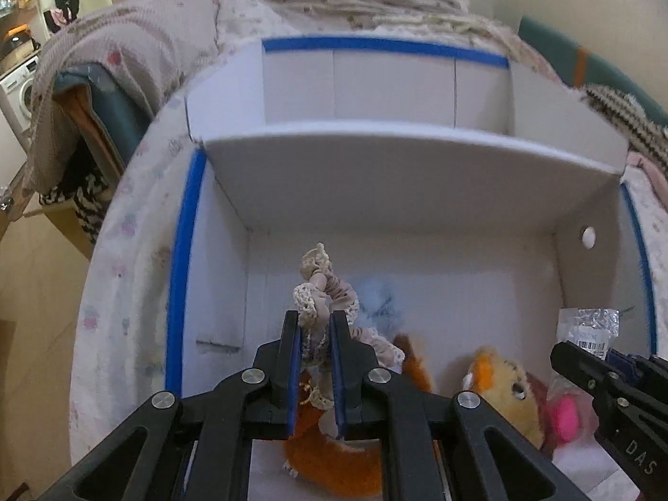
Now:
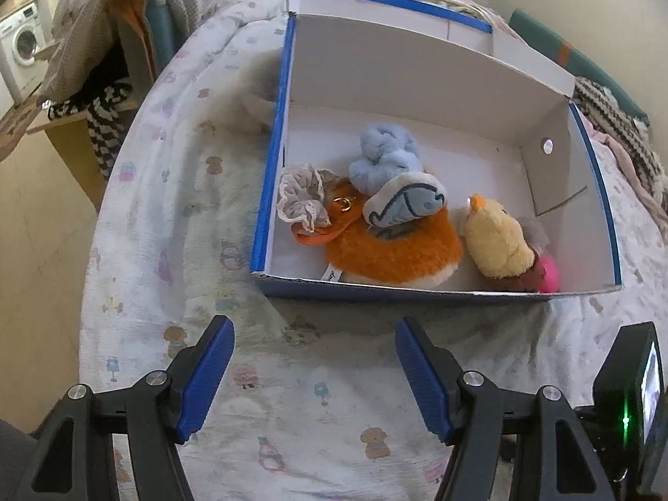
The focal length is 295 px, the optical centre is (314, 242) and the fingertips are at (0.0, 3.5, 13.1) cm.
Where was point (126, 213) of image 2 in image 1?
[93, 369]
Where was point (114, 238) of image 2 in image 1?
[86, 396]
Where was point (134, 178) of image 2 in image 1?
[98, 326]
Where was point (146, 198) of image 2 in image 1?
[108, 356]
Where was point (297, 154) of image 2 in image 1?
[259, 310]
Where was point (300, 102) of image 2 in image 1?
[261, 228]
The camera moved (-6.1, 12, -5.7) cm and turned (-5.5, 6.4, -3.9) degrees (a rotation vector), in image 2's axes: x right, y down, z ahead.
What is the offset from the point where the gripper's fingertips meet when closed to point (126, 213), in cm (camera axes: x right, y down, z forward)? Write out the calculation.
Match in image 1: (93, 369)
Lens distortion: too large to triangulate
Depth by eye ≈ 24.9 cm
Right of the camera ≈ -18.7 cm
Down from the camera ≈ -2.9 cm
From the fingertips = (right, down, depth) - fingertips = (-18.7, -2.9, 24.9) - (0.0, 3.5, 13.1) = (-18.7, -6.4, 11.8) cm
If I closed now, would that point be between the fingertips? no
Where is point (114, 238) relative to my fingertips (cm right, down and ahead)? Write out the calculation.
Match in image 1: (86, 396)
Lens distortion: too large to triangulate
Depth by eye ≈ 23.3 cm
Right of the camera ≈ -19.0 cm
Down from the camera ≈ -0.4 cm
From the fingertips = (right, down, depth) - fingertips = (-19.0, -0.4, 23.3) - (0.0, 3.5, 13.1) = (-19.0, -3.9, 10.2) cm
If I closed now, would that point be between the fingertips? no
